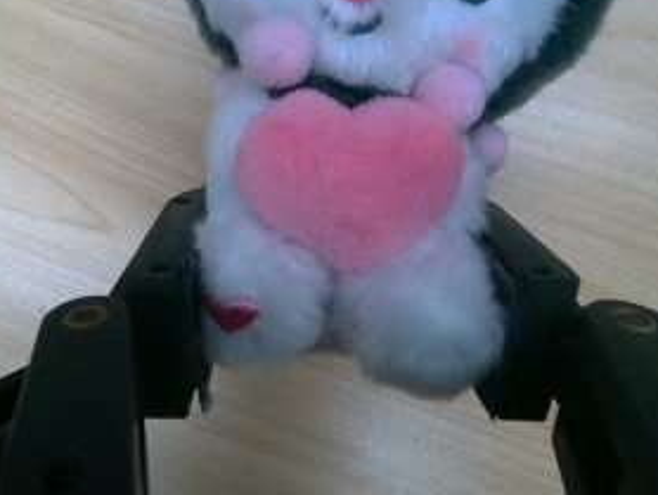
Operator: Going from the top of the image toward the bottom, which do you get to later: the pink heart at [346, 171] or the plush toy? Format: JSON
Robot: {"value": "the pink heart"}
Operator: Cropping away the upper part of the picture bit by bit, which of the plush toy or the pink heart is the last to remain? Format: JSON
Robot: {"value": "the pink heart"}
